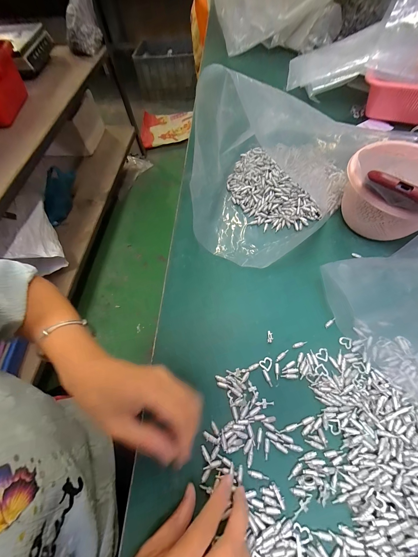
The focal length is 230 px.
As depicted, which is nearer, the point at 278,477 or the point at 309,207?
the point at 278,477

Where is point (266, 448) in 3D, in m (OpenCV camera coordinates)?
(0.061, 0.180, 0.239)

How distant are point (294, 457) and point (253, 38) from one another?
37.98 inches

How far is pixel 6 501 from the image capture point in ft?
0.502

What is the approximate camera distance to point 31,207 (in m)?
0.842

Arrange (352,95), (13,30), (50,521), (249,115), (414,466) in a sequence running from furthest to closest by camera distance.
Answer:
(13,30) > (352,95) > (249,115) > (414,466) > (50,521)

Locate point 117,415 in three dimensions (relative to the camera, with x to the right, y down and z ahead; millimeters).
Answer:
(-76, 114, 187)

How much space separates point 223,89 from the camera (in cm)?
26.5

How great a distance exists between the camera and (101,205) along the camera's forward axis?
1100 mm

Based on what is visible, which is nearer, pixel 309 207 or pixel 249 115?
pixel 249 115

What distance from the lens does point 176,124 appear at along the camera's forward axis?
1591 millimetres

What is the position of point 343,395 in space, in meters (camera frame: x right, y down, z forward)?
(0.154, 0.133, 0.258)

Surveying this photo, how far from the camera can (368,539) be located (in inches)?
8.04

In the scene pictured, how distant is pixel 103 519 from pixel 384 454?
0.335 m

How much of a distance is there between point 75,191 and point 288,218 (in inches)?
47.23

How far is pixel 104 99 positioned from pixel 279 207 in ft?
6.832

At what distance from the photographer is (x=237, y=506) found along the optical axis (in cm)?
19.4

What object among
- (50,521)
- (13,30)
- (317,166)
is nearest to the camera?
(50,521)

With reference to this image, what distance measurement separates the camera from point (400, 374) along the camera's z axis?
0.264m

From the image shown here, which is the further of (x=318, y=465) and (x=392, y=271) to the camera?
(x=392, y=271)

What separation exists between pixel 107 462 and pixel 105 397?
0.670 ft

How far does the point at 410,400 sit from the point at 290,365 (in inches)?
5.05

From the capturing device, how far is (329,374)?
0.272 metres
